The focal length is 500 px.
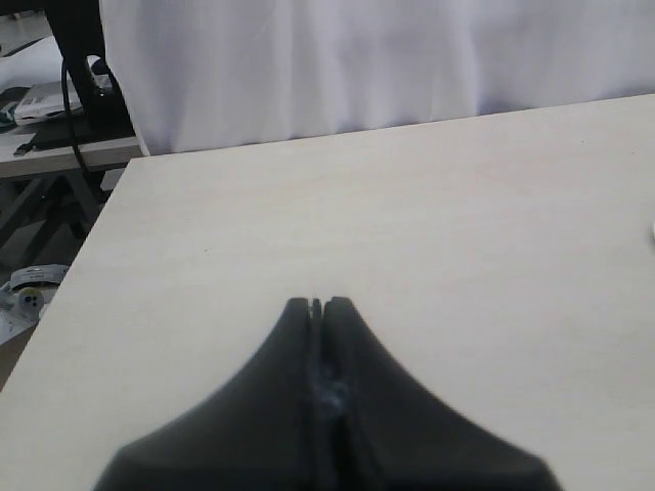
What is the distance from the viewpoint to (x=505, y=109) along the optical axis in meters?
0.69

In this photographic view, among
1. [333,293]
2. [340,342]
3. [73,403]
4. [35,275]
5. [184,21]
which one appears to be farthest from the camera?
[35,275]

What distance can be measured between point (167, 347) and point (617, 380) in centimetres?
31.1

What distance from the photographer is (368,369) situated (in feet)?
0.27

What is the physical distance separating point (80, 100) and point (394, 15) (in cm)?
50.0

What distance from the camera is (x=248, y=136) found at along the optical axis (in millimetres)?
691

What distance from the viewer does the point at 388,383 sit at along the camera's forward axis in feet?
0.26

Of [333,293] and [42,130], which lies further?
[42,130]

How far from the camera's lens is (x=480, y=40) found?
2.074 ft

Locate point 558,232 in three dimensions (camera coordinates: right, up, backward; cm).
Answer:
(20.7, -0.9, -45.0)

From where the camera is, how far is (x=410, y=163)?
1.946ft

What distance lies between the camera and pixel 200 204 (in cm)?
56.9

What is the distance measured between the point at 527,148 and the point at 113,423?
50.4cm

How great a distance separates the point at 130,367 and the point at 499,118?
0.54 metres

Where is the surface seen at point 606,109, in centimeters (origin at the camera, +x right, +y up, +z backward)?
(36.3, 14.6, -65.7)

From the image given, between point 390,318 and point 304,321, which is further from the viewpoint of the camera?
point 390,318

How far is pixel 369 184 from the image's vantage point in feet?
1.84

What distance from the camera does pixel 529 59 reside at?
0.65 metres

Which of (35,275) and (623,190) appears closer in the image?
(623,190)

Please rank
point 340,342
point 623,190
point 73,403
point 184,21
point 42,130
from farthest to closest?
1. point 42,130
2. point 184,21
3. point 623,190
4. point 73,403
5. point 340,342

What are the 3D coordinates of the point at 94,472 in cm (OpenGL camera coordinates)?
(-13.8, -14.9, -30.5)

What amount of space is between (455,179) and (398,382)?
494mm

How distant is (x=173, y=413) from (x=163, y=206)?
294 millimetres
